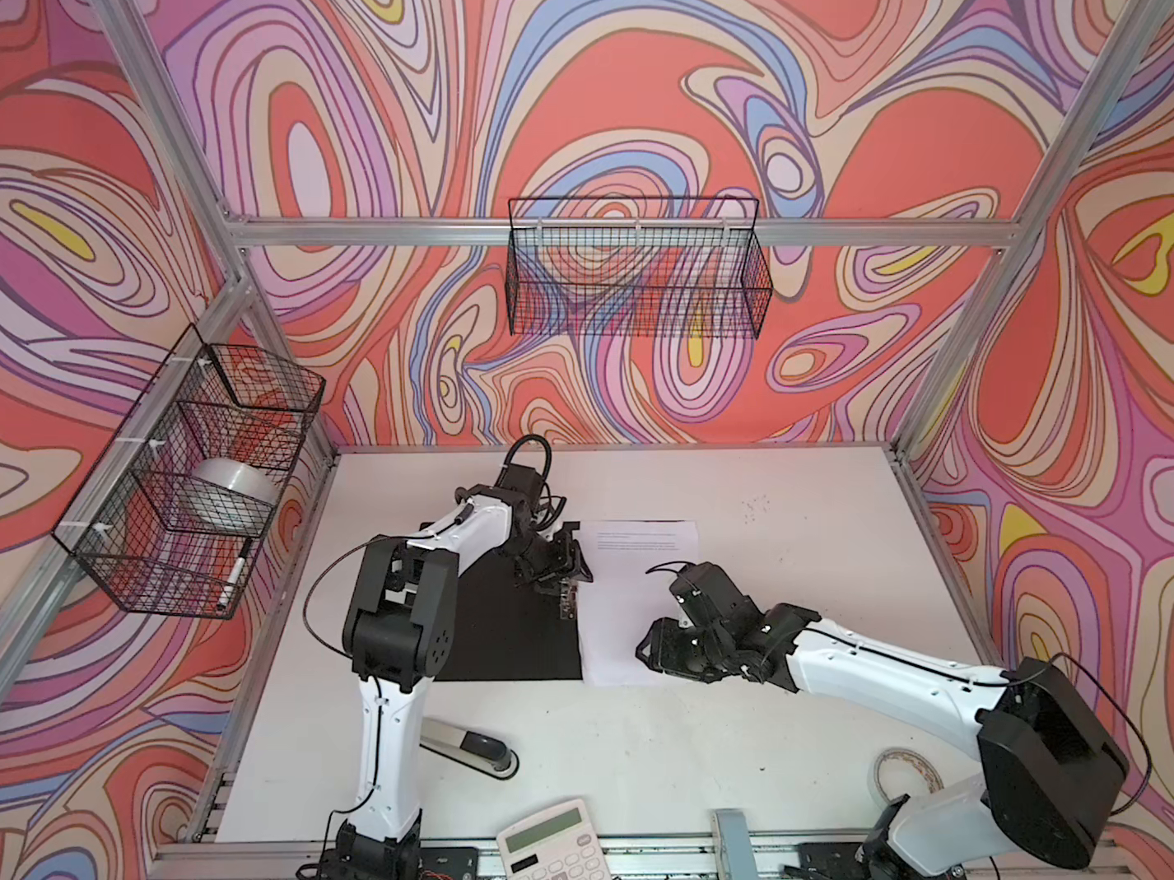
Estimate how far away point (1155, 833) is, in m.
0.720
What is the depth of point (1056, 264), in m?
0.878
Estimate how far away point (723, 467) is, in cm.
121.8
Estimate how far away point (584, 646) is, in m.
0.941
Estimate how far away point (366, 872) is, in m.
0.650
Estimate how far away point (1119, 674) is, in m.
0.763
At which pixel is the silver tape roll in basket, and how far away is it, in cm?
(236, 477), 75.8 cm
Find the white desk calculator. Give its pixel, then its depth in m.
(554, 868), 0.737 m
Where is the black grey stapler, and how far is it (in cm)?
(486, 754), 79.7 cm
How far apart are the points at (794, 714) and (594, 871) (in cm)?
36.3
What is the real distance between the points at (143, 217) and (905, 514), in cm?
127.5
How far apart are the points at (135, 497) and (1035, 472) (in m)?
1.209
